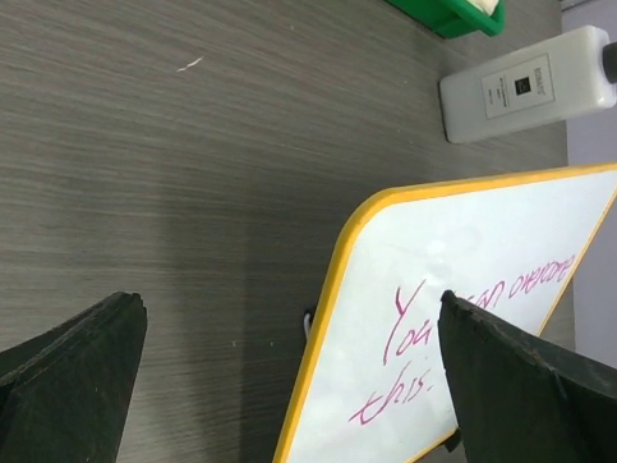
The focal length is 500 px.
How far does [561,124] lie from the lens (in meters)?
0.809

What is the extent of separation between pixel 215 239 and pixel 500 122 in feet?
1.098

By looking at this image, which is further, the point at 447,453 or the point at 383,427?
the point at 447,453

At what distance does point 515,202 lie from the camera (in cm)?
30.5

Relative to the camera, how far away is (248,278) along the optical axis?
14.70 inches

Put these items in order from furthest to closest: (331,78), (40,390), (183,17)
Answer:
(331,78) → (183,17) → (40,390)

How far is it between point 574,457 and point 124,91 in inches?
12.59

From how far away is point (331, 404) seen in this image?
28.0 cm

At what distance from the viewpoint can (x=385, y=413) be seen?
339 mm

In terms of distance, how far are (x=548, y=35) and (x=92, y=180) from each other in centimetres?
75.9

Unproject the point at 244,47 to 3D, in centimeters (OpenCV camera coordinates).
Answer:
(-5.0, -14.3, 39.3)

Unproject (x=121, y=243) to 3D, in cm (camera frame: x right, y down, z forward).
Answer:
(-11.7, 0.8, 31.2)

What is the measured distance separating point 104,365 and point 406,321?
0.204 meters

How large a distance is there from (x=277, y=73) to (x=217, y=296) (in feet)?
0.619

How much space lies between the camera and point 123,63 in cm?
32.6

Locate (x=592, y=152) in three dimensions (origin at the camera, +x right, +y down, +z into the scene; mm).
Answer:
(456, -126, 809)

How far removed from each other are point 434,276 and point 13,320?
0.234 metres

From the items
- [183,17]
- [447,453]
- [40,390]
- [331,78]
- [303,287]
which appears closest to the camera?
[40,390]

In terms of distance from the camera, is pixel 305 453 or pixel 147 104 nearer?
pixel 305 453

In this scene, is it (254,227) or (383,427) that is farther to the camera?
(254,227)

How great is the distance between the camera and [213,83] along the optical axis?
370 mm

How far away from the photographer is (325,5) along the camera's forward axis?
0.458 meters

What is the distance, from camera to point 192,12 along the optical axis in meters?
0.365
